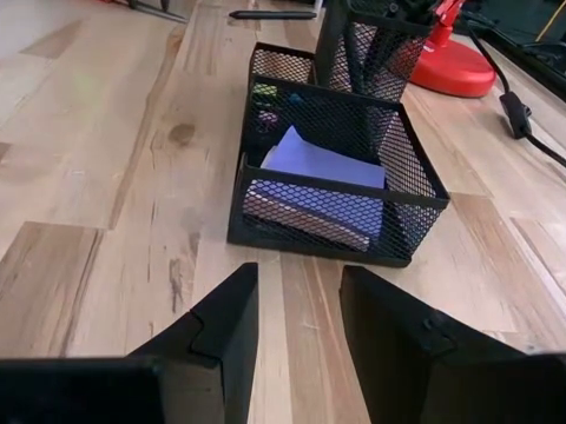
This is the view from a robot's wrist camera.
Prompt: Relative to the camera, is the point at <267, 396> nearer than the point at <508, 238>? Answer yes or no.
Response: yes

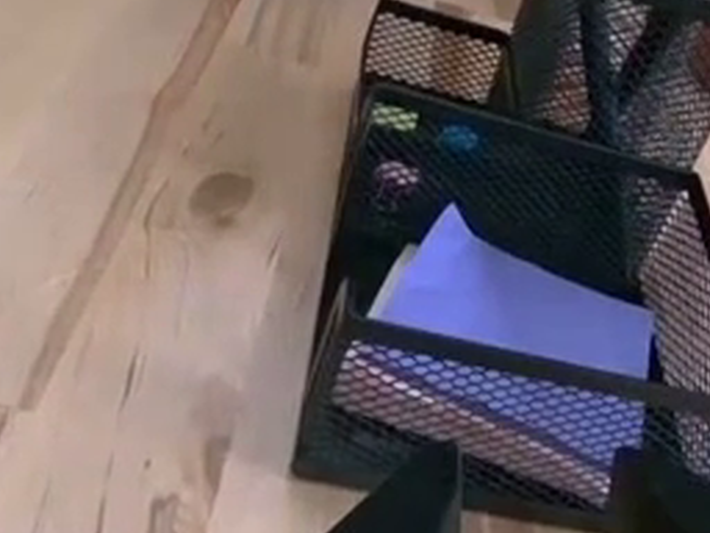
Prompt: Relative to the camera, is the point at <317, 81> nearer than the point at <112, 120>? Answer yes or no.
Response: no

